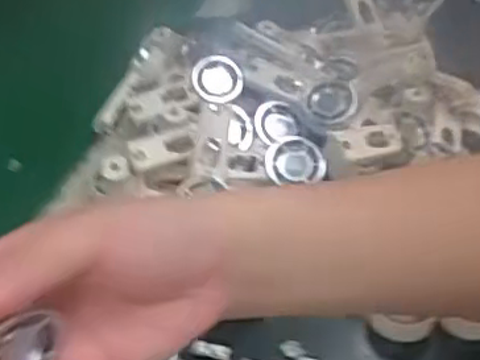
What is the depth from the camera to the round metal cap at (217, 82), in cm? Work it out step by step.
Opposite edges: (190, 80), (244, 80)
Actual span across the view ~ 4.5 cm
Span in pixels = 244 - 190 = 54 px
Focal length ~ 770 px
Depth = focal length * actual span / span in pixels = 770 * 4.5 / 54 = 64.2 cm
